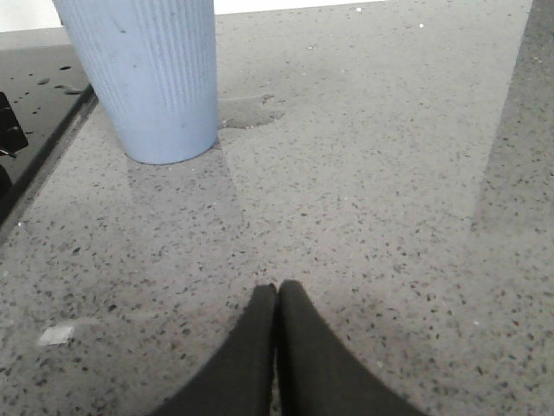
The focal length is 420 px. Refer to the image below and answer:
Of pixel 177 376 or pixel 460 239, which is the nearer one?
pixel 177 376

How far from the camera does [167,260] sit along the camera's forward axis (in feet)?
0.59

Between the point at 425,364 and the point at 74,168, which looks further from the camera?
the point at 74,168

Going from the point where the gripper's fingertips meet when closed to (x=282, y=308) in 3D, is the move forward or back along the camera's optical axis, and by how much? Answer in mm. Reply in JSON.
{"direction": "back", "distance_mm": 20}

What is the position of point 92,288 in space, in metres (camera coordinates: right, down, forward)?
(-0.074, 0.035, 0.168)

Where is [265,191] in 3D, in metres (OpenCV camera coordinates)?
(-0.008, -0.004, 0.215)

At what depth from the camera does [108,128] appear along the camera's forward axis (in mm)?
280

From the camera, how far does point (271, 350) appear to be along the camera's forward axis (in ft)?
0.28

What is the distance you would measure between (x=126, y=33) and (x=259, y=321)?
15.0cm

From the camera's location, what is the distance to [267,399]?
6.4cm

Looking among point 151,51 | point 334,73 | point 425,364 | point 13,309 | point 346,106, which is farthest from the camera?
point 334,73

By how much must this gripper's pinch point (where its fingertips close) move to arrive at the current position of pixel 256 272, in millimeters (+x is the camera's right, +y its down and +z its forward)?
(-10, -2, 53)

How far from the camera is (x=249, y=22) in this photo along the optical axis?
46.2 centimetres

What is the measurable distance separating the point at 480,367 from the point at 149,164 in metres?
0.19

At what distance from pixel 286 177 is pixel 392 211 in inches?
2.31

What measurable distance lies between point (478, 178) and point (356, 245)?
0.265ft

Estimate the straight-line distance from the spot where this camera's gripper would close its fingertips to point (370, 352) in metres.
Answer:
0.04

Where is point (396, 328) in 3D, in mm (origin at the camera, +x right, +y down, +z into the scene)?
(40, 44, 146)

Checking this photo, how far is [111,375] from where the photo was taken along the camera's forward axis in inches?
5.42

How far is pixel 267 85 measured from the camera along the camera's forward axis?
0.33 meters

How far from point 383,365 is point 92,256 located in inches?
4.96

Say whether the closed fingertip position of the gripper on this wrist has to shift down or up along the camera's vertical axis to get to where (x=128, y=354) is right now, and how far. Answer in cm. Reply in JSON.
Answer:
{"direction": "down", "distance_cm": 2.0}

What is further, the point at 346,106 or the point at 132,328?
the point at 346,106

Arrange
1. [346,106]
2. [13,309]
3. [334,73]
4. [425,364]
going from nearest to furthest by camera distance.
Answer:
[425,364], [13,309], [346,106], [334,73]

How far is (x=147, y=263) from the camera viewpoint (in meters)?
0.18

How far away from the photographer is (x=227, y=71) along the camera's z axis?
0.35 metres

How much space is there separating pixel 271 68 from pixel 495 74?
17.2 cm
